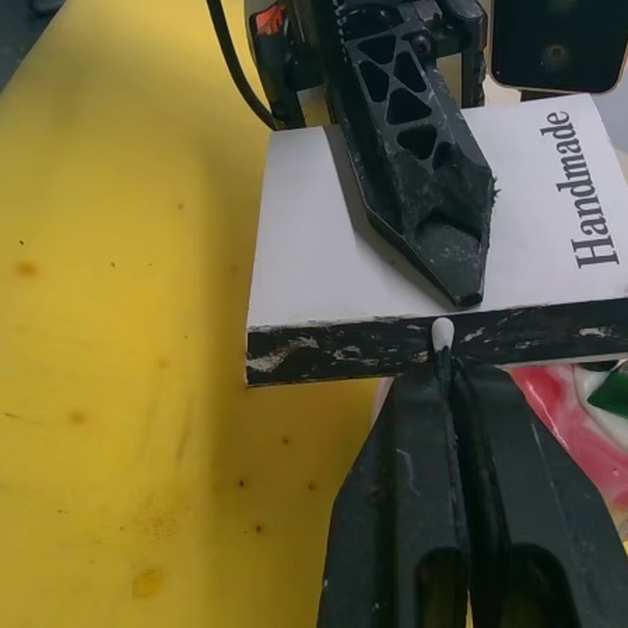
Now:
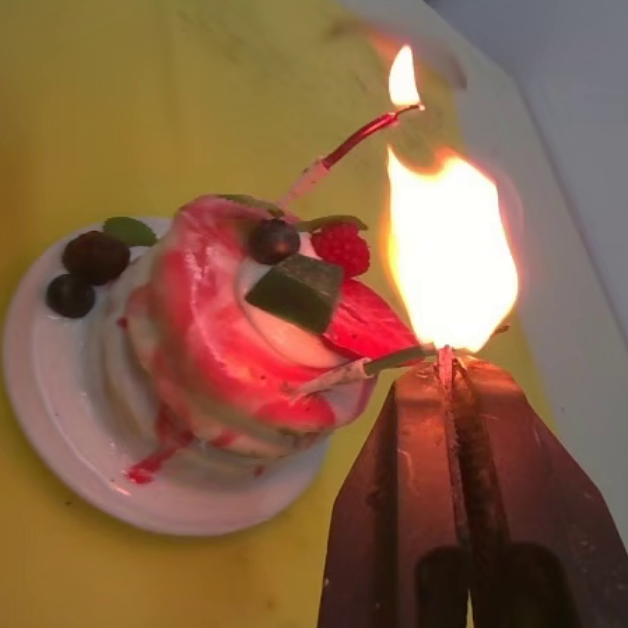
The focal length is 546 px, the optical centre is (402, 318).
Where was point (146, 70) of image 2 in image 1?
hidden
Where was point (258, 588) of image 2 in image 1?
out of view
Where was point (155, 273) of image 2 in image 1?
hidden
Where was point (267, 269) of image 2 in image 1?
[599, 374]
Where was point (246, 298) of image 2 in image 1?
[589, 401]
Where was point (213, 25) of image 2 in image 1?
hidden
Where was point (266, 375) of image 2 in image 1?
[617, 467]
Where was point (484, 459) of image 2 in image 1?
on the gripper
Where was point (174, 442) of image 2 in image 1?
hidden
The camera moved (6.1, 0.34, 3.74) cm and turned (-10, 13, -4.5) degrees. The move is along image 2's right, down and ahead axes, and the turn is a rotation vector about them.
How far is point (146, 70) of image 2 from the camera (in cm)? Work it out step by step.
Match in image 1: hidden, so can't triangulate
Depth ~ 26.3 cm
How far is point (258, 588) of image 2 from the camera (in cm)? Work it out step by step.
Match in image 1: out of view, so can't triangulate
Depth ~ 19.0 cm
